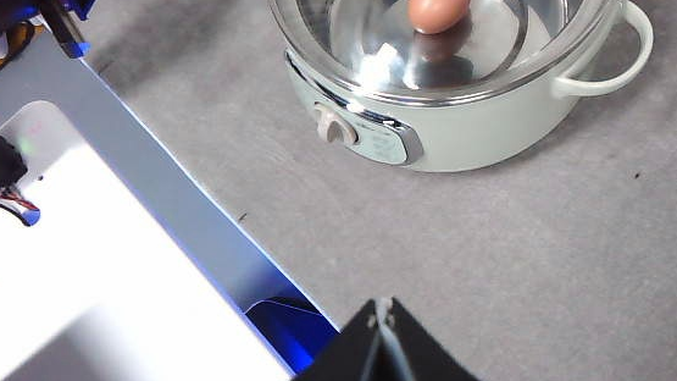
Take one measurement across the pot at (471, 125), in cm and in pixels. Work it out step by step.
Actual size ≈ 23.2 cm
Opposite edges: (286, 44), (653, 44)
Apparent size = 653 - 286 = 367 px
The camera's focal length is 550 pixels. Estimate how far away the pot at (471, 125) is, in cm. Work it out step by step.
Depth = focal length * actual size / apparent size = 550 * 23.2 / 367 = 34.8 cm
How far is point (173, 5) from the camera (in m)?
0.556
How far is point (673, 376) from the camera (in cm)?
39.5
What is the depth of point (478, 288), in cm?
43.4
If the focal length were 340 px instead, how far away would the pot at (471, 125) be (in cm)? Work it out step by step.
Depth = focal length * actual size / apparent size = 340 * 23.2 / 367 = 21.5 cm
